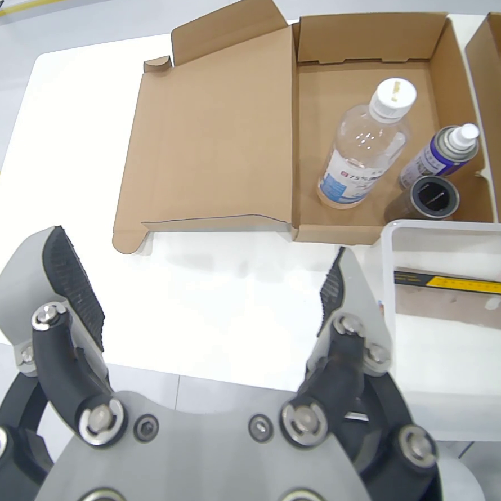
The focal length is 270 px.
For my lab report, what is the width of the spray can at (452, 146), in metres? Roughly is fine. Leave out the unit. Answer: 0.04
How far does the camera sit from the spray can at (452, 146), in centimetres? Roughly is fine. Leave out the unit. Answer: 26
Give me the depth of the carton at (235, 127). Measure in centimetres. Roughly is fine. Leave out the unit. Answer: 38
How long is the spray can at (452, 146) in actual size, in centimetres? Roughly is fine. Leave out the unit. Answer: 11
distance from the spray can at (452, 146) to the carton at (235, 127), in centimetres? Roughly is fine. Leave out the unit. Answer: 25
